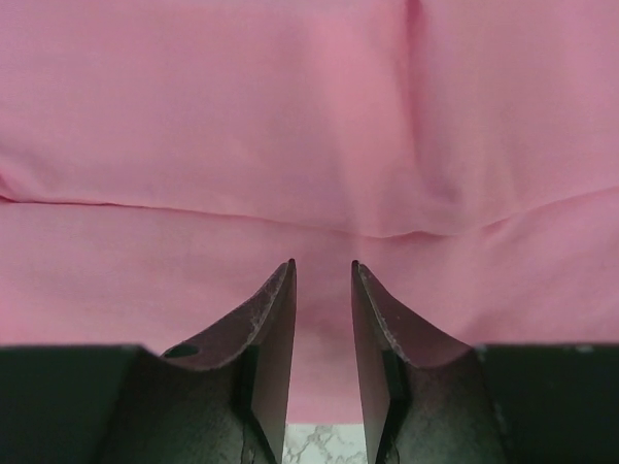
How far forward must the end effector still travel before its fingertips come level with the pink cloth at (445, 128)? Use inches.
1.5

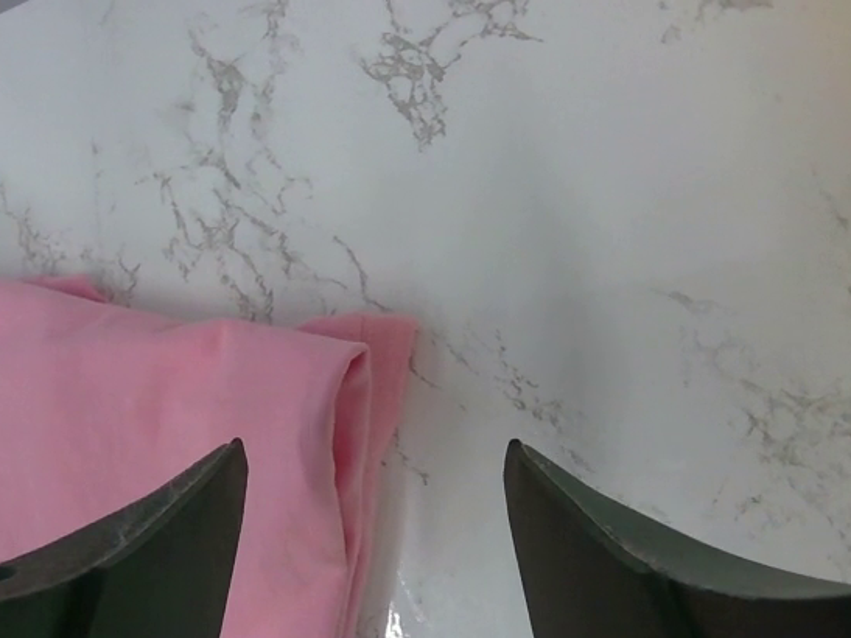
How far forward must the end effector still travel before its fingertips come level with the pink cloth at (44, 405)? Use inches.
2.2

